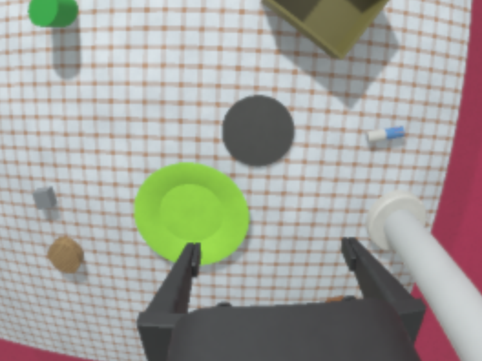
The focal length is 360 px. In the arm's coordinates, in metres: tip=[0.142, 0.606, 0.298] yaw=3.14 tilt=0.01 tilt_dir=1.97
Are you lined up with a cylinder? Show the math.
Cylinder: at (52, 10)
Where the gripper would land: (252, 111)
Error right in the image ≈ -0.220 m
Error up in the image ≈ 0.139 m
Image right, in the arm's axes = (cos(yaw), sin(yaw)) = (cos(3.14), sin(3.14)) = (-1.000, 0.002)
Image up, in the arm's axes = (-sin(yaw), cos(yaw)) = (-0.002, -1.000)
Move = error right × image right + error up × image up = -0.220 × (-1.000, 0.002) + 0.139 × (-0.002, -1.000) = (0.220, -0.139) m
New position = tip + move = (0.142, 0.606) + (0.220, -0.139) = (0.362, 0.467) m
Distance to move = √(0.220² + (-0.139)²) = 0.260 m
Lined up (within 0.02 m)? 0.260 ≥ 0.02, so no
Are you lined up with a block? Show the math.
Block: at (44, 197)
Where the gripper would land: (252, 111)
Error right in the image ≈ -0.292 m
Error up in the image ≈ -0.102 m
Image right, in the arm's axes = (cos(yaw), sin(yaw)) = (cos(3.14), sin(3.14)) = (-1.000, 0.002)
Image up, in the arm's axes = (-sin(yaw), cos(yaw)) = (-0.002, -1.000)
Move = error right × image right + error up × image up = -0.292 × (-1.000, 0.002) + (-0.102) × (-0.002, -1.000) = (0.292, 0.101) m
New position = tip + move = (0.142, 0.606) + (0.292, 0.101) = (0.434, 0.707) m
Distance to move = √(0.292² + 0.101²) = 0.309 m
Lined up (within 0.02 m)? 0.309 ≥ 0.02, so no
